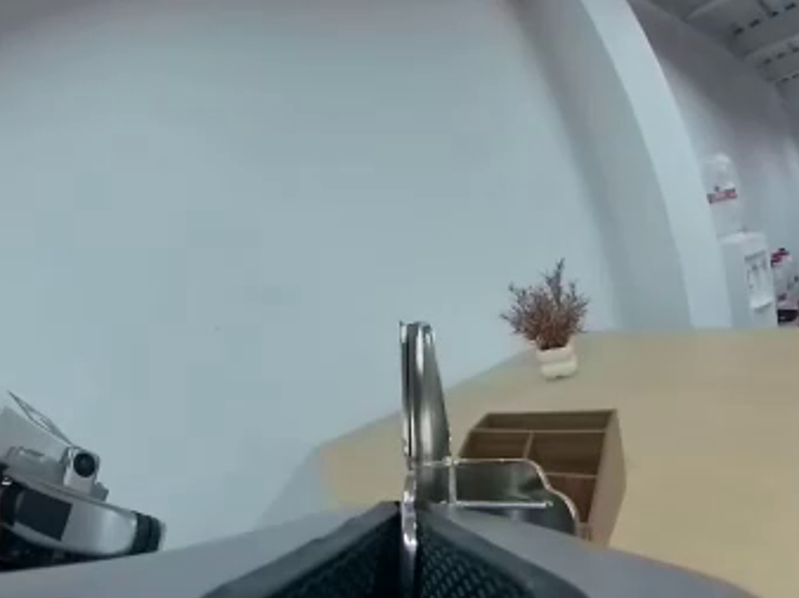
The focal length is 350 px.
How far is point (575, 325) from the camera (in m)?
0.80
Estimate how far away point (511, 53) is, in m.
1.19
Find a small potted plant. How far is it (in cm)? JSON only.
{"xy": [547, 313], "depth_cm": 78.4}
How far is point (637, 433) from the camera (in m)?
0.48
